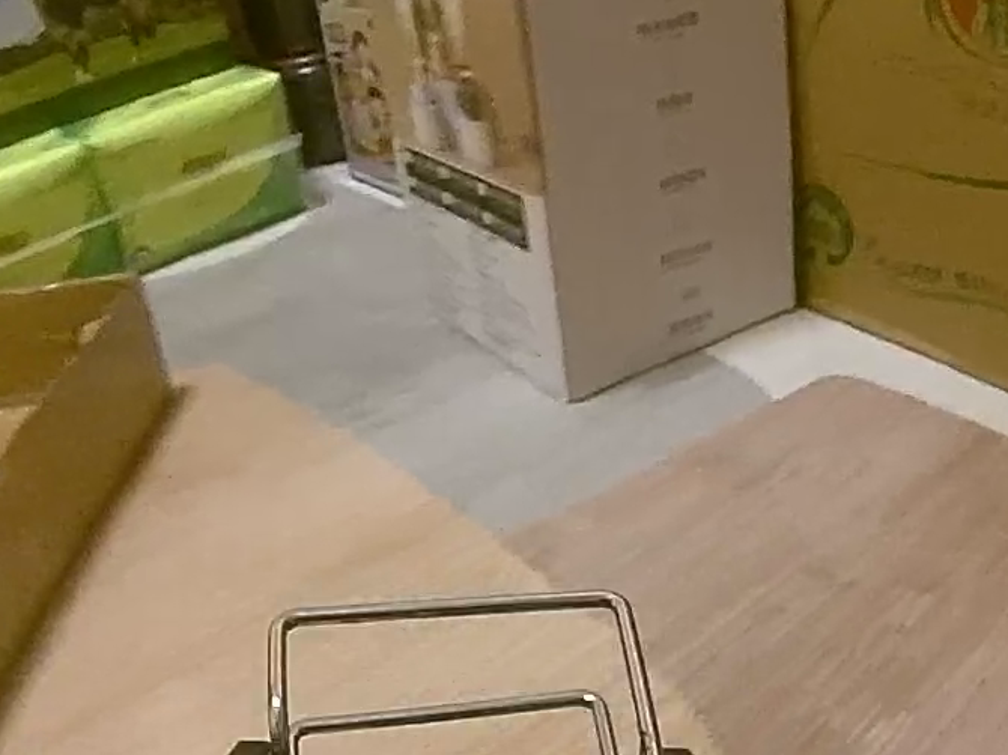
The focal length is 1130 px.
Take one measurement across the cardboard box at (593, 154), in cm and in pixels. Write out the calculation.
True span ≈ 17.4 cm
Opposite edges: (405, 163), (791, 145)
Apparent span = √((791 - 405)² + (163 - 145)²) = 386 px
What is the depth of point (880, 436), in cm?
41.9
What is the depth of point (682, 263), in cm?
46.5
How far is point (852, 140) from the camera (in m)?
0.442
